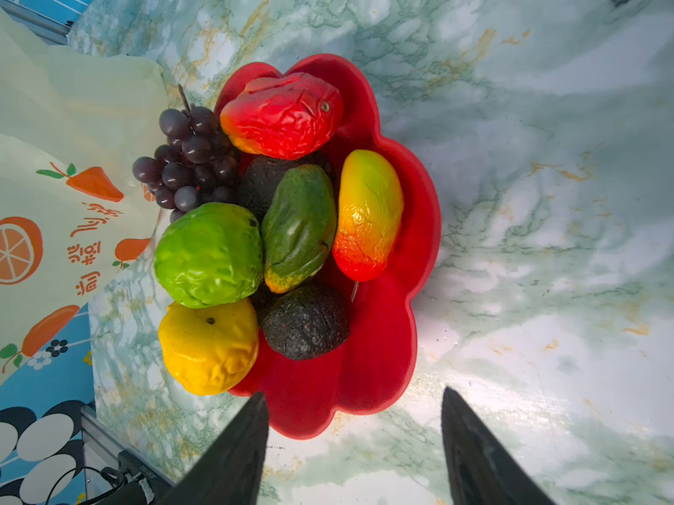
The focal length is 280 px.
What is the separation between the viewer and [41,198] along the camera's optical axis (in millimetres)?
258

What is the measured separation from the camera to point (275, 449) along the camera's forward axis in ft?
0.98

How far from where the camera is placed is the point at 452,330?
0.19m

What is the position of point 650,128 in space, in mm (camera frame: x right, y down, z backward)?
(152, -57, -126)

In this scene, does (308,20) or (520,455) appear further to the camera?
(308,20)

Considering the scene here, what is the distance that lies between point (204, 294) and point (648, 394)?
0.24m

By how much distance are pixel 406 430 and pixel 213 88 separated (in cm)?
36.5

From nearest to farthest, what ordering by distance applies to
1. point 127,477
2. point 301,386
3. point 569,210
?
point 569,210, point 301,386, point 127,477

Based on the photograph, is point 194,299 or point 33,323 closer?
point 194,299

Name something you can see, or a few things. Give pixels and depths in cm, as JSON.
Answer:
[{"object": "bumpy green ball", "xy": [208, 256], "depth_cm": 17.0}, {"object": "green cucumber", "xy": [300, 225], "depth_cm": 15.3}]

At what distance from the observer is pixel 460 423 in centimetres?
7.7

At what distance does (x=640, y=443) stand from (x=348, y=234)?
0.592 feet

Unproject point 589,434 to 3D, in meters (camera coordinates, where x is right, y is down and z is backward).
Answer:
(0.139, 0.094, -0.149)

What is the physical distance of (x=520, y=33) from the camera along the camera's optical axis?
15.3 cm

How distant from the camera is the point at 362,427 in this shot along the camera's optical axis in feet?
0.77

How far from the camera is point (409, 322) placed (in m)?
0.15

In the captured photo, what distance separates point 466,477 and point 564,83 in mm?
181

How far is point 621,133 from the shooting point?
0.434 ft
